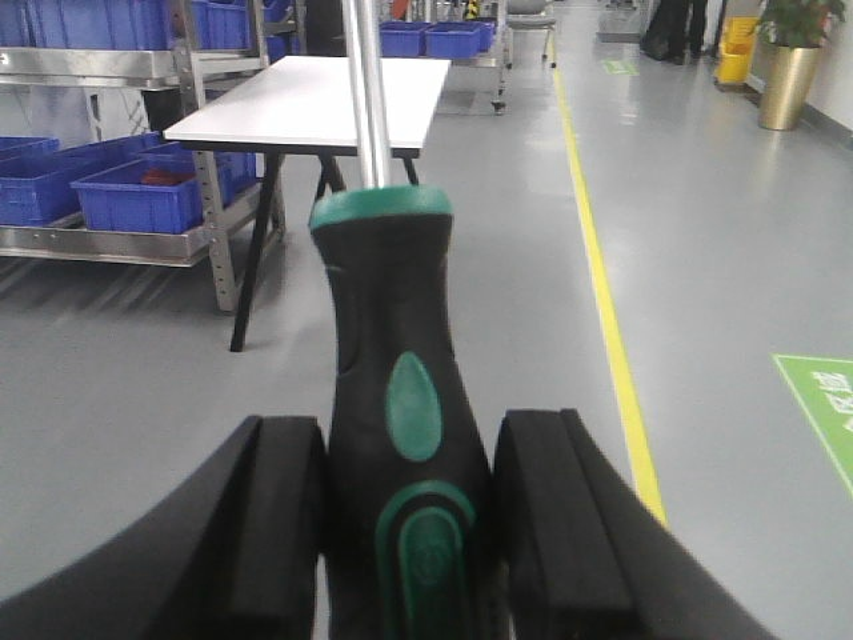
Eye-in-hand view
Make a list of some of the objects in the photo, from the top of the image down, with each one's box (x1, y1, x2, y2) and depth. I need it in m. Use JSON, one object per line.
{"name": "metal shelf rack", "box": [0, 0, 297, 312], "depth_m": 1.821}
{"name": "blue plastic crate", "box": [56, 133, 161, 171], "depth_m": 2.419}
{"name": "blue plastic crate", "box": [0, 156, 96, 227], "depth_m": 2.003}
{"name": "blue plastic crate", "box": [72, 159, 203, 233], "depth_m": 1.942}

